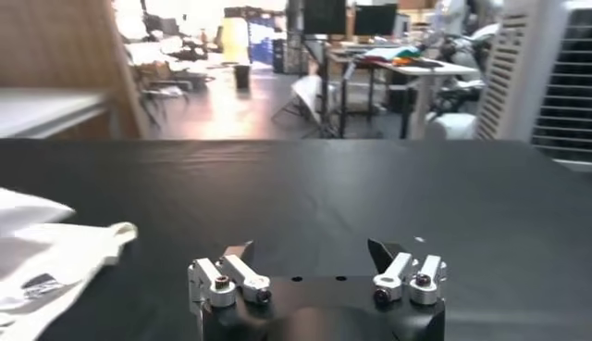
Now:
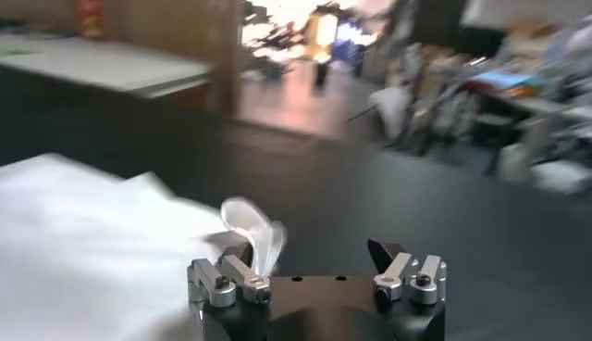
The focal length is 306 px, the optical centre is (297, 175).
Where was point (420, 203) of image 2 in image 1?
[263, 174]
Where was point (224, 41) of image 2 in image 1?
[116, 66]
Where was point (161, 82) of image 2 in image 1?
[45, 120]
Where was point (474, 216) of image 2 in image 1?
[304, 174]
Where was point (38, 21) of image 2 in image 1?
out of view
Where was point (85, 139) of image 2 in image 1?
out of view
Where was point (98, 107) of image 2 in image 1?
out of view
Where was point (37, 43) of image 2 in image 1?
out of view
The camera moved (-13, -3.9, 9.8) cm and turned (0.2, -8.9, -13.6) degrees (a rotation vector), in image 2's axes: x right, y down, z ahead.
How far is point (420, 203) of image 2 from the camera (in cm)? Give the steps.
Same point in image 1: (263, 174)
Lens distortion: small
With the camera's turn undone = (263, 174) rotated by (-0.2, 8.9, 13.6) degrees = (311, 173)
Shift in x = 311 - 420 = -109 px
Pixels from centre = 311 - 297 = 14 px
Depth = (focal length · move right - pixels from centre · move ahead) / shift = (306 · (-13) - 14 · 9.8) / (-109) = (-3978 - 137.2) / (-109) = -4115.2 / (-109) = 37.8 cm
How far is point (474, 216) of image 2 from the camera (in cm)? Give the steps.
Same point in image 1: (304, 174)
Lens distortion: small
With the camera's turn undone = (304, 174) rotated by (-0.2, 8.9, 13.6) degrees = (352, 182)
Shift in x = 352 - 474 = -122 px
Pixels from centre = 352 - 297 = 55 px
Depth = (focal length · move right - pixels from centre · move ahead) / shift = (306 · (-13) - 55 · 9.8) / (-122) = (-3978 - 539) / (-122) = -4517 / (-122) = 37.0 cm
